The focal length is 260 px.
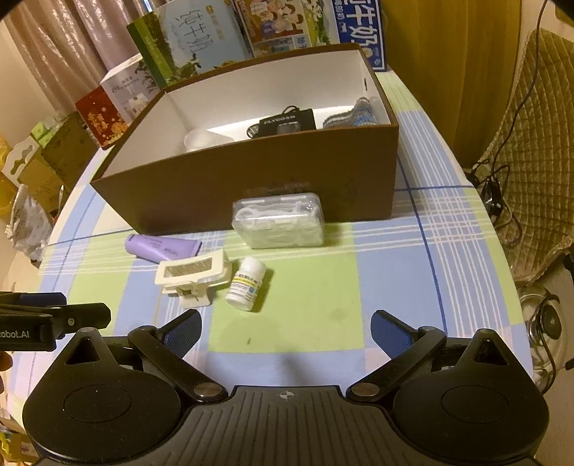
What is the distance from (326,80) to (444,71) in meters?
0.45

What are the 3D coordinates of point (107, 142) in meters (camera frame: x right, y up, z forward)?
(-0.484, 0.288, 0.568)

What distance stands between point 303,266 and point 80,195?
1.893 feet

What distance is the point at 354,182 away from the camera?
0.23 metres

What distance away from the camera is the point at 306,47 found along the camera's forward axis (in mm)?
438

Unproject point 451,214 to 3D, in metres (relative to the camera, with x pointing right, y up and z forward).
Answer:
(0.186, 0.037, 0.259)

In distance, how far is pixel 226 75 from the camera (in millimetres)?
365

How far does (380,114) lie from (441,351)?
0.25 meters

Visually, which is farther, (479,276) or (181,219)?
(181,219)

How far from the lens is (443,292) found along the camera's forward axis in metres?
0.22

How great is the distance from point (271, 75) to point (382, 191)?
0.914 ft

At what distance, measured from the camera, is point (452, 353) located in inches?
2.99

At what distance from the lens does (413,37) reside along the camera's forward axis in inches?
17.63

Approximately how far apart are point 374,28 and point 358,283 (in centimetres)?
50.0

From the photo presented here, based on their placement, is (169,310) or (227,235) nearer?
(169,310)

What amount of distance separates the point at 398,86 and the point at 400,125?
0.493 ft

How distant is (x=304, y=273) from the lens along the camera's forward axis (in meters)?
0.27

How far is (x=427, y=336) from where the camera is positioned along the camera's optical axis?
0.08 metres

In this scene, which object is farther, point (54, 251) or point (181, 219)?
point (54, 251)

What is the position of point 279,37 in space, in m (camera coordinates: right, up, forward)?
(-0.012, 0.430, 0.425)

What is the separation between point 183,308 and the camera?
0.28 meters

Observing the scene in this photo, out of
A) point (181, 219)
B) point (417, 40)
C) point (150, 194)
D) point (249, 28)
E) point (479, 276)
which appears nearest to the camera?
point (479, 276)

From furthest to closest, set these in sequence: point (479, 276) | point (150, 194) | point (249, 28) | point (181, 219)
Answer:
point (249, 28)
point (181, 219)
point (150, 194)
point (479, 276)
